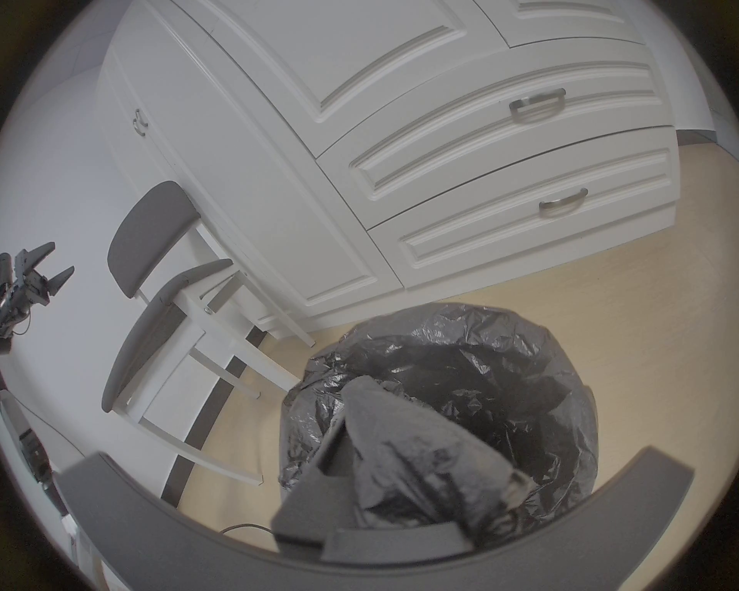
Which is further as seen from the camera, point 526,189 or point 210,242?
point 210,242

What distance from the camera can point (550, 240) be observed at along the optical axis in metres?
0.320

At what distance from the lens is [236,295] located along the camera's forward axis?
772mm

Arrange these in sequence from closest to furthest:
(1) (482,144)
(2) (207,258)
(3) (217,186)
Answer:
(1) (482,144) → (3) (217,186) → (2) (207,258)

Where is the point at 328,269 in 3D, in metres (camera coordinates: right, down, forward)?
(-0.112, -0.072, 0.540)

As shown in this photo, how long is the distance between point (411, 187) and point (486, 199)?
0.142 meters

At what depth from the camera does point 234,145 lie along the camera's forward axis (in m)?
0.335

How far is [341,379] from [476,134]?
0.403m

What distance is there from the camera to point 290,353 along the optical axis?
2.655 ft

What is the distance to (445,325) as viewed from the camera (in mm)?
148

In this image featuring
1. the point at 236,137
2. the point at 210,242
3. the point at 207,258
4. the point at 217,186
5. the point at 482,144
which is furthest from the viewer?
the point at 207,258

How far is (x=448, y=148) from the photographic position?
276 mm

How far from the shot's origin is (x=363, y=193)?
37.1cm

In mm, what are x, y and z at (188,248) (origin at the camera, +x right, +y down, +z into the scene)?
(-735, -194, 625)

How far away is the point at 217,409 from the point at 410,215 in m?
1.193

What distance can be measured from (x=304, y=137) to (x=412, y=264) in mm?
358

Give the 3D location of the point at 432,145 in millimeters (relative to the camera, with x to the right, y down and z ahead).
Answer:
(105, -254, 279)

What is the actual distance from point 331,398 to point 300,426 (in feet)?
0.147

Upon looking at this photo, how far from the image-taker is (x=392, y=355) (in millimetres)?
177

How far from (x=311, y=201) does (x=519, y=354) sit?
1.470 ft

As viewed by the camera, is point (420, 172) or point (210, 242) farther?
point (210, 242)

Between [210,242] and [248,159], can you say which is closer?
[248,159]

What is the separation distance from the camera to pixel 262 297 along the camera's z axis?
24.20 inches
